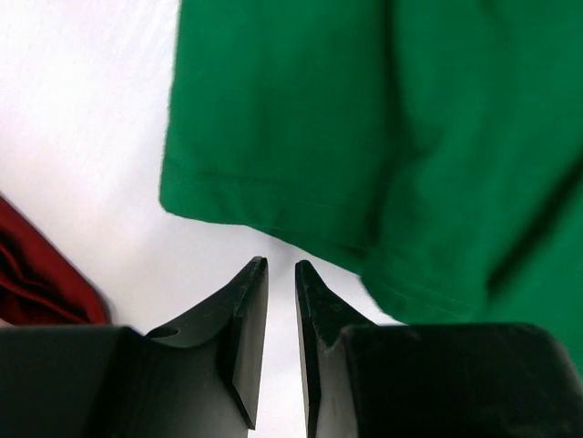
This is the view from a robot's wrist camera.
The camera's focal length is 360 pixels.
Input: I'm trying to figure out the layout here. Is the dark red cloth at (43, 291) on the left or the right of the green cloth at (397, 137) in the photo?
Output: left
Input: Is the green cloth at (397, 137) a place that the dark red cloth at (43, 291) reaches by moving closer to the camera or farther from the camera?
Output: closer
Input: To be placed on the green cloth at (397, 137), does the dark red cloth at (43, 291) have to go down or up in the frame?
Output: up
